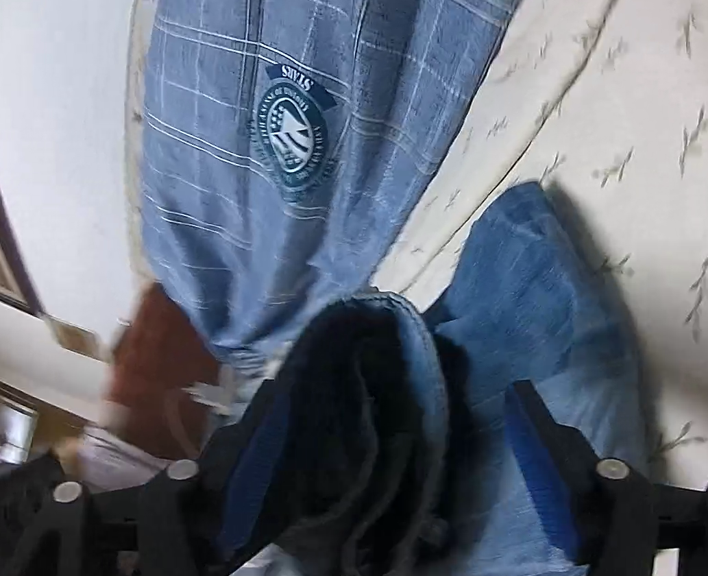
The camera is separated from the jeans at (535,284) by 0.167 metres.
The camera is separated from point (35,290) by 1.413 metres.
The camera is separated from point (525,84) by 0.238 metres.
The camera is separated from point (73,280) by 1.327 metres.
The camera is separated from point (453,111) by 0.335 metres.
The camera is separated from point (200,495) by 0.076 metres.
